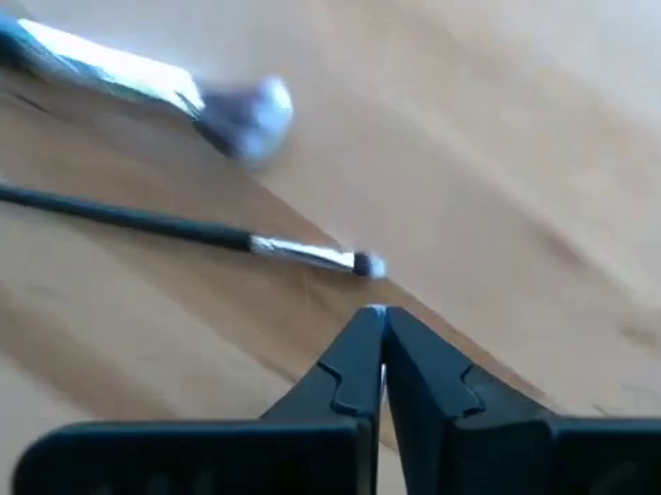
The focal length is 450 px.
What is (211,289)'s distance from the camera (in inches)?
5.42

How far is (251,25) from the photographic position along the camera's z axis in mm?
137

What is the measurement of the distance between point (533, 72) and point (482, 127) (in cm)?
2.5

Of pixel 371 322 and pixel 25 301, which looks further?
pixel 25 301

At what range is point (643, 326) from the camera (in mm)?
143

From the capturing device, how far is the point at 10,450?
0.137 metres

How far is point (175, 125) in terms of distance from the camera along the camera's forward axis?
13.6 centimetres

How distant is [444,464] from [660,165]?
0.136 m

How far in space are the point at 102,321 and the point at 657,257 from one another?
7.03 inches

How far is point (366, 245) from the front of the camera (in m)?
0.139

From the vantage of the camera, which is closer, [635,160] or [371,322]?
[371,322]

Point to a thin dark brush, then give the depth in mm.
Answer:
(142, 220), 135 mm

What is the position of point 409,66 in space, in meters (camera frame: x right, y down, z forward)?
(0.025, -0.057, 0.139)

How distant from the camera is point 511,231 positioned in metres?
0.141

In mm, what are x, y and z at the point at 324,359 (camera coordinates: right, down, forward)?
(-1, 19, 76)

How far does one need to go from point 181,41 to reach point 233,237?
0.203 feet

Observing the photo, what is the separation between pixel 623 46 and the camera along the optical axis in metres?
0.141
